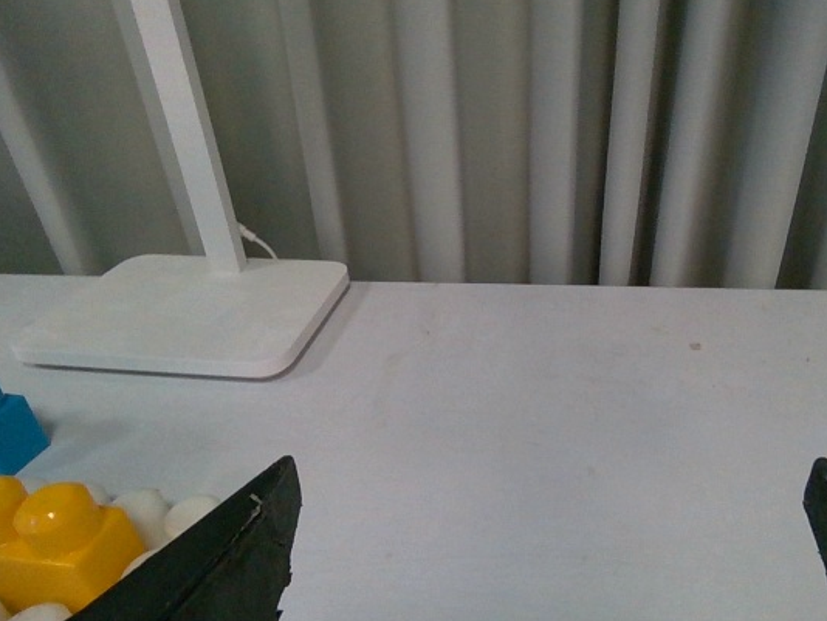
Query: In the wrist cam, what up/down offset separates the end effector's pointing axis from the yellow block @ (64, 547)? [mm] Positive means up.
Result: -112
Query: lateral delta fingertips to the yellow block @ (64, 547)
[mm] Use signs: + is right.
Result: -166
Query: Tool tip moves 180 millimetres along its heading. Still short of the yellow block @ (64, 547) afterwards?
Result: nope
